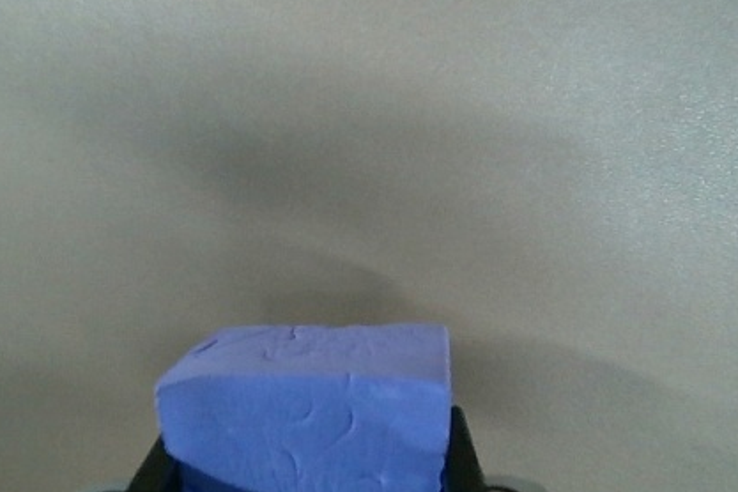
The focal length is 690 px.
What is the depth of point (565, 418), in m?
0.220
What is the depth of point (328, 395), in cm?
12.5
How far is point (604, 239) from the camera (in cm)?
21.4
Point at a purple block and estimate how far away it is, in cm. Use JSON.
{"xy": [307, 432], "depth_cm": 12.6}
